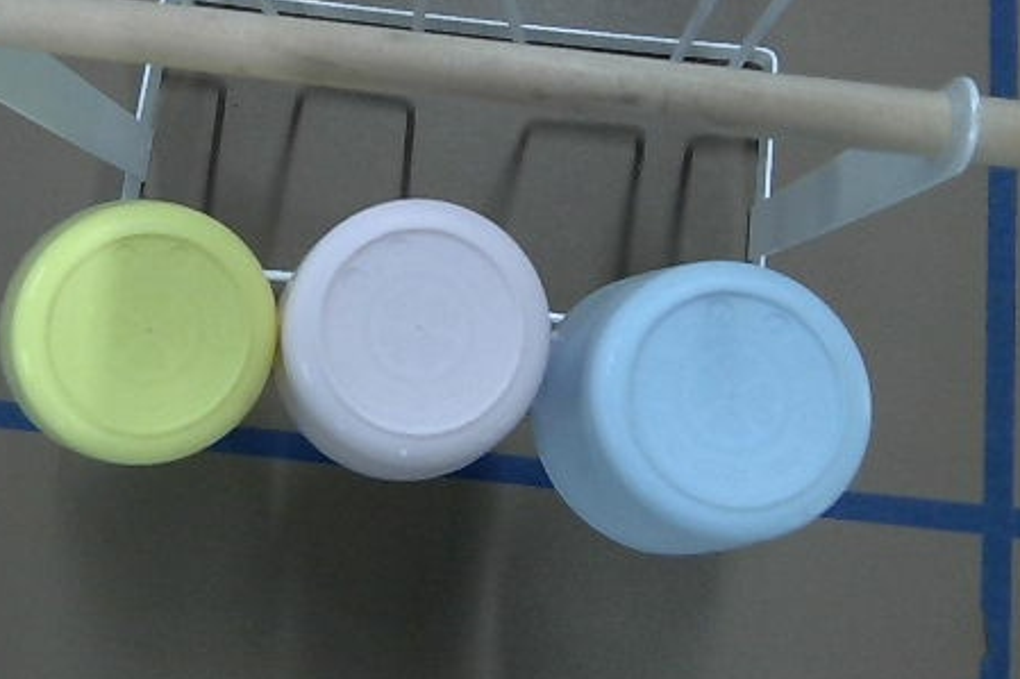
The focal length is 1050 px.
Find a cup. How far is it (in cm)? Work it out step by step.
Pixel: (703, 412)
Edge pixels: (539, 445), (864, 370)
Size in pixels = √((864 - 539)² + (445 - 370)²) = 334 px
True size ≈ 7.2 cm
Distance = focal length · true size / size in pixels = 1050 · 7.2 / 334 = 22.6 cm
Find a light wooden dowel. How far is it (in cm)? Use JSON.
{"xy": [76, 26], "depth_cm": 22.3}
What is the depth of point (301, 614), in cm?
36.5
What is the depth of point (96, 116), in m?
0.34
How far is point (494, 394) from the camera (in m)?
0.22
